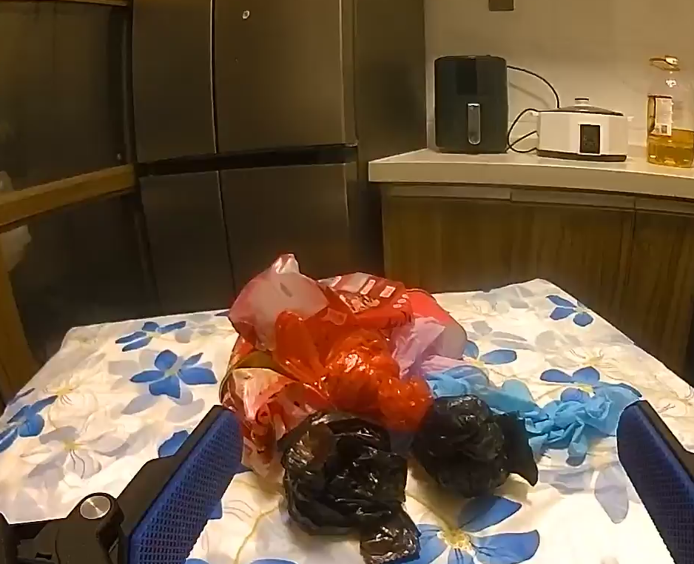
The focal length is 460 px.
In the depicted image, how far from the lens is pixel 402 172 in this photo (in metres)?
1.052

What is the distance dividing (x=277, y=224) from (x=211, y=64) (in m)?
0.451

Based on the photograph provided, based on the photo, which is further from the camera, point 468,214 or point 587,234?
point 468,214

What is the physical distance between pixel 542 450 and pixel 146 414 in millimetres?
354

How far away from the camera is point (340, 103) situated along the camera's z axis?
93.8cm

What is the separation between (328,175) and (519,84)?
81.4 cm

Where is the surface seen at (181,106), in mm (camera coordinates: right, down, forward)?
(-459, -463, 1113)

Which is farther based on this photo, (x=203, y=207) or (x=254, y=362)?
(x=203, y=207)

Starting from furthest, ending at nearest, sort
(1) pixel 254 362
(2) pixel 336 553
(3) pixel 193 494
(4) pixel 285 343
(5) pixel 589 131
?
1. (5) pixel 589 131
2. (1) pixel 254 362
3. (4) pixel 285 343
4. (2) pixel 336 553
5. (3) pixel 193 494

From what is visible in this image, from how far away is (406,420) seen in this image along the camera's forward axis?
0.991 feet

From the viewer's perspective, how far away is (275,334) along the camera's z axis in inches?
12.84

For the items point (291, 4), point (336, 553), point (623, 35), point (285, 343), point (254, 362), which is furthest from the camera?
point (623, 35)

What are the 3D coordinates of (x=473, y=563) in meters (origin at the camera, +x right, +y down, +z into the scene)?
(0.070, 0.173, 0.233)

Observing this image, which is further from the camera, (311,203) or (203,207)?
(203,207)

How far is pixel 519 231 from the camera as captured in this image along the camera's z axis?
3.284ft

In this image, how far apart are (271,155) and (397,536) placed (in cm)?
93.9

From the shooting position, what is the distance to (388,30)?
1.107m

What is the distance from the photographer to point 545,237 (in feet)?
3.214

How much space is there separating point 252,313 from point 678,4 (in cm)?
163.5

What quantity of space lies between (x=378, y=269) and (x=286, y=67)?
55.2 cm

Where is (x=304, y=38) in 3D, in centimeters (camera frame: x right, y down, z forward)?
(-11.3, -53.9, 91.8)

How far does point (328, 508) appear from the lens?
0.251 m

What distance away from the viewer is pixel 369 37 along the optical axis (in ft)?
3.320
